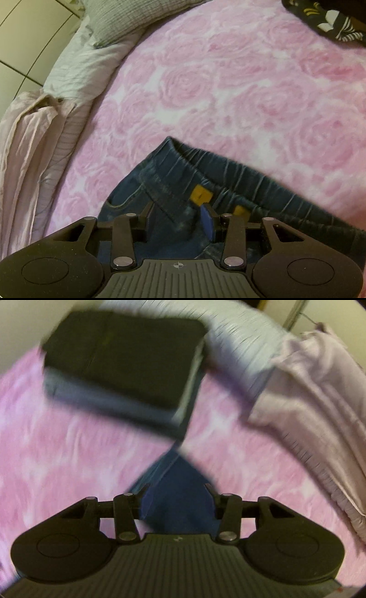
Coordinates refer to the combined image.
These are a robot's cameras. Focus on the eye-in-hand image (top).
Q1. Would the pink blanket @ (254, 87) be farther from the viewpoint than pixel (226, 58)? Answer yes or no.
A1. No.

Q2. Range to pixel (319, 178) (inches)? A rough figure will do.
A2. Estimated at 8 in.

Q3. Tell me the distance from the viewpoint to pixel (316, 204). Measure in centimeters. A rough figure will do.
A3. Looks like 19 cm.

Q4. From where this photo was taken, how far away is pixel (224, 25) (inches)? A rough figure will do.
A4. Somewhere near 16 in.

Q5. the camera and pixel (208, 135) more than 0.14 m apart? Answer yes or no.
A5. Yes.

